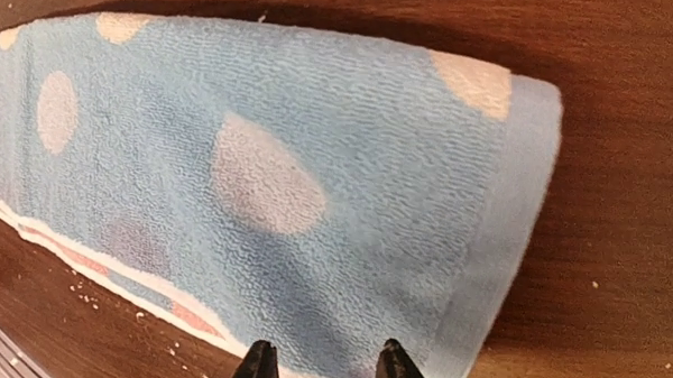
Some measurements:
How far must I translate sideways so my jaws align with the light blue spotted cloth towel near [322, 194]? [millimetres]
1mm to the left
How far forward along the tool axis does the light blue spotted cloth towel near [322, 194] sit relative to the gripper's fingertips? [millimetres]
Roughly 34mm
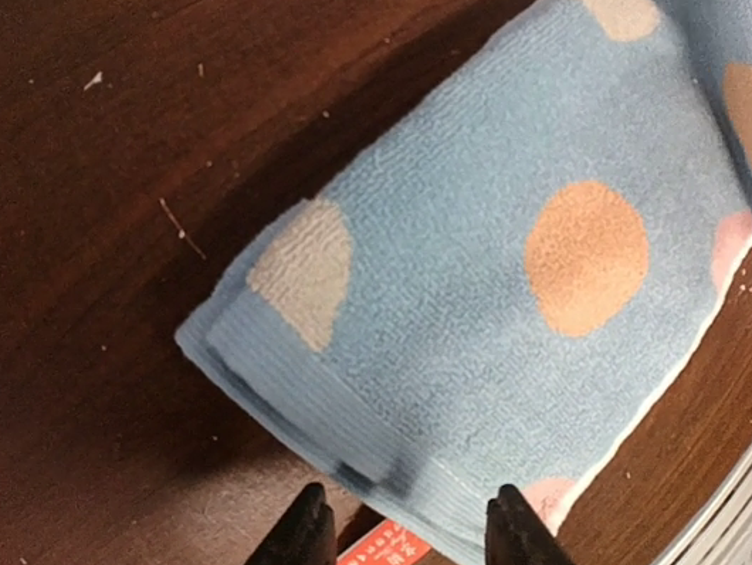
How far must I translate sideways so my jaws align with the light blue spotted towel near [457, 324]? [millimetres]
11mm to the right
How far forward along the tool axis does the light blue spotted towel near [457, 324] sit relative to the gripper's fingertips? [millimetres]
Roughly 36mm
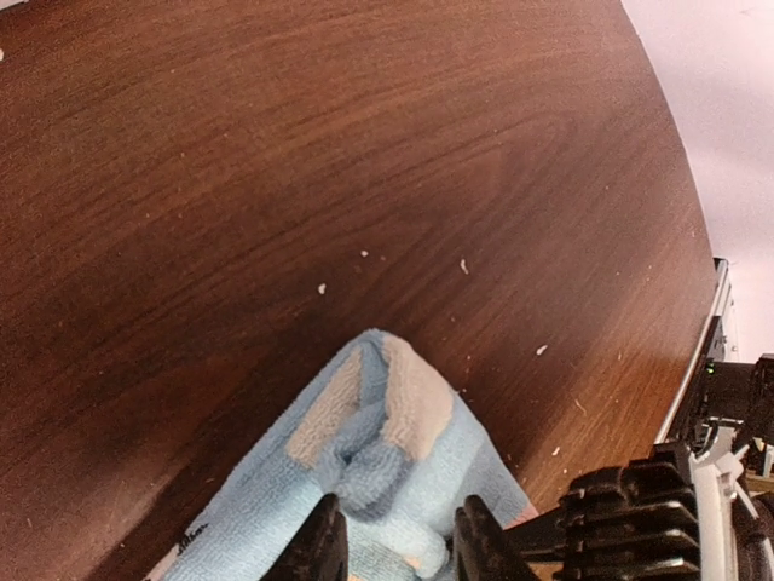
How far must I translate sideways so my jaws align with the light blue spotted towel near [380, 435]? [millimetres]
6mm to the left
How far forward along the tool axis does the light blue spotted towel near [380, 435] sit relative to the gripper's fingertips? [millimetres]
Roughly 29mm
